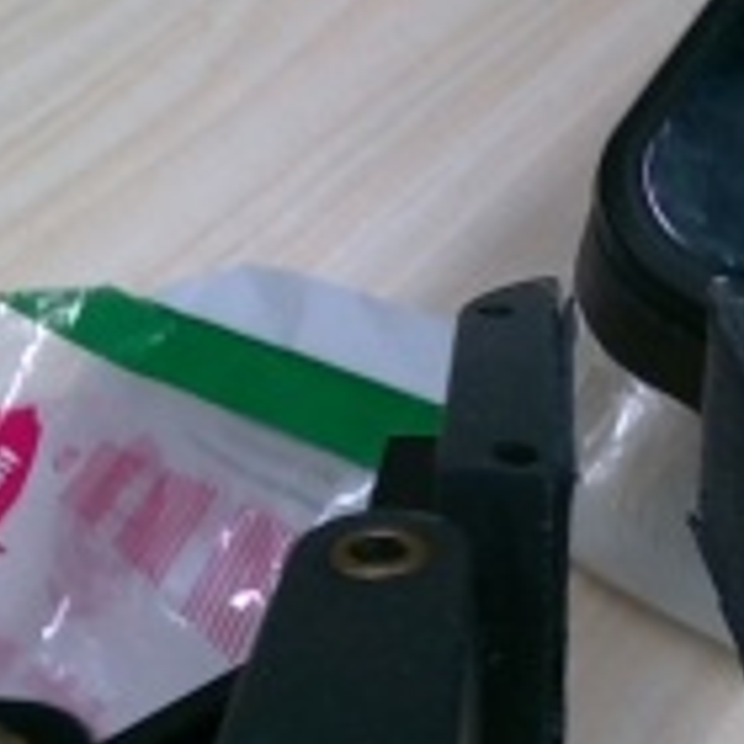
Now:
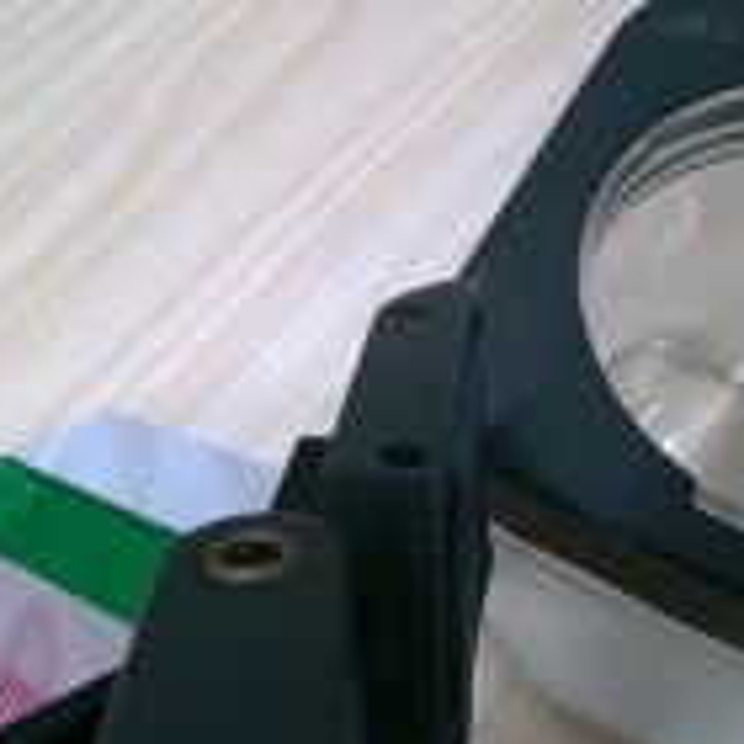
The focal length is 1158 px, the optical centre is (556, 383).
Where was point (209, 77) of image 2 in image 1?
[280, 4]
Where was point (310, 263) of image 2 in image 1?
[373, 180]
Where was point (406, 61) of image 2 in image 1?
[463, 13]
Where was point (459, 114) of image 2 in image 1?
[510, 65]
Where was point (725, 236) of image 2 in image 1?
out of view
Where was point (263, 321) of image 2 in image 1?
[328, 227]
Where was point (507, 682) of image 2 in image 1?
hidden
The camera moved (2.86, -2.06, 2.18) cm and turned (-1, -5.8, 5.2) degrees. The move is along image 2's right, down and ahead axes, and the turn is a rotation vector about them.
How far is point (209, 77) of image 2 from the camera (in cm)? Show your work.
Match in image 1: (280, 4)
Lens distortion: small
Without the rotation = (280, 4) rotated by (1, 5.8, -5.2) degrees = (367, 10)
Parallax in x = 367 - 209 = 158 px
Pixels from centre = 367 - 556 = -189 px
Depth = (focal length * move right - pixels from centre * move ahead) / parallax = (1158 * 2.86 - (-189) * 2.18) / 158 = (3311.88 - (-412.02)) / 158 = 3723.9 / 158 = 23.6 cm
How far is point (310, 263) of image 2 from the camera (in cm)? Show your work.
Match in image 1: (373, 180)
Lens distortion: small
Without the rotation = (373, 180) rotated by (1, 5.8, -5.2) degrees = (473, 174)
Parallax in x = 473 - 310 = 163 px
Pixels from centre = 473 - 556 = -83 px
Depth = (focal length * move right - pixels from centre * move ahead) / parallax = (1158 * 2.86 - (-83) * 2.18) / 163 = (3311.88 - (-180.94)) / 163 = 3492.82 / 163 = 21.4 cm
